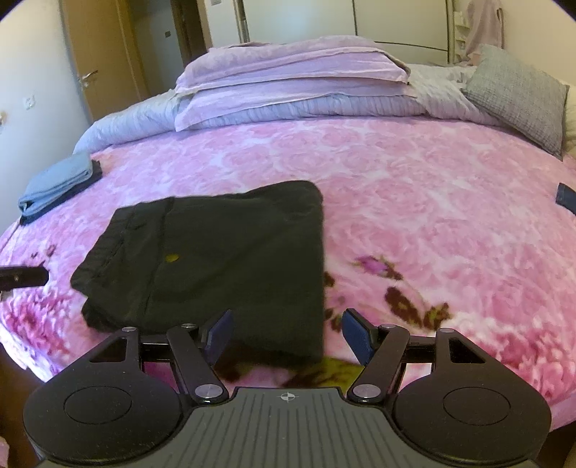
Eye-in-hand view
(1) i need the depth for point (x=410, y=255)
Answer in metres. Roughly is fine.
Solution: 0.31 metres
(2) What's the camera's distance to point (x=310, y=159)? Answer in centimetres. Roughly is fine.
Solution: 56 centimetres
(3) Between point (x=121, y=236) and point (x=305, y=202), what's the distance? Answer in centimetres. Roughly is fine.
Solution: 24 centimetres
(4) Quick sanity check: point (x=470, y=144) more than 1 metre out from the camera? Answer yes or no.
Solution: no
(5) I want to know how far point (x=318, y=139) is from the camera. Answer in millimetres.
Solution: 645 millimetres
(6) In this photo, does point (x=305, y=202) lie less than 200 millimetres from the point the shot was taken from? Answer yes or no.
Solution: no
